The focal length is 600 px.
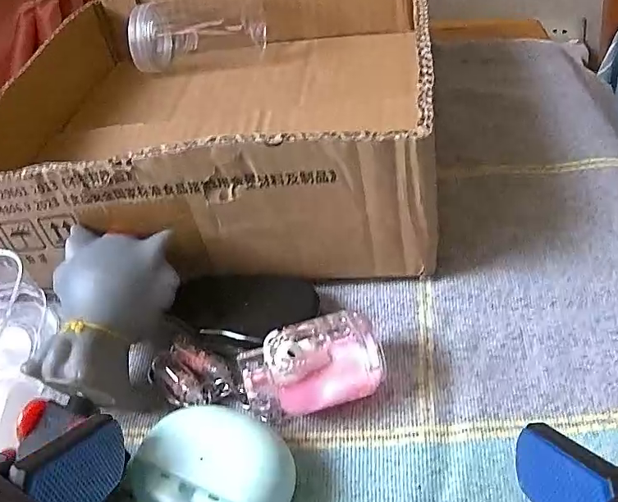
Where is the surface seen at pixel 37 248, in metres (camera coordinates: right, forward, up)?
(-0.130, 0.272, 0.002)

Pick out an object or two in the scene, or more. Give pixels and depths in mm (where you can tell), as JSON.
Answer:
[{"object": "mint egg-shaped case", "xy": [213, 476], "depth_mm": 191}, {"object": "clear bottle", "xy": [196, 35]}, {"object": "cardboard box", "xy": [260, 204], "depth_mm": 239}]

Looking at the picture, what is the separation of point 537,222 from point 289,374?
148 mm

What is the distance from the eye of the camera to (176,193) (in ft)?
0.787

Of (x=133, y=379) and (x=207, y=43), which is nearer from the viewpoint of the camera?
(x=133, y=379)

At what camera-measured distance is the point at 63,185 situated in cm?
24.3

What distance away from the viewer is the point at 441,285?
261 millimetres

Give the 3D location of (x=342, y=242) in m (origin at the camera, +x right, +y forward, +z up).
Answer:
(0.014, 0.250, 0.004)

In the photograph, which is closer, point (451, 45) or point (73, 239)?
point (73, 239)

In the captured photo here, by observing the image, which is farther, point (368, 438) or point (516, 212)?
point (516, 212)

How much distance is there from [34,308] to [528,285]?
9.53 inches

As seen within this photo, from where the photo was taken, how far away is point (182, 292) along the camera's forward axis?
0.879ft

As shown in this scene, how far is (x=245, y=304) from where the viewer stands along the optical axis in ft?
0.837

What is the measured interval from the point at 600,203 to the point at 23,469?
0.920 ft

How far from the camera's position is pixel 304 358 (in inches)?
8.38

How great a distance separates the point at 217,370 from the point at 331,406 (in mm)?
49

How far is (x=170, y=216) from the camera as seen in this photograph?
0.249 metres

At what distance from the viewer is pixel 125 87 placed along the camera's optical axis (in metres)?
0.428
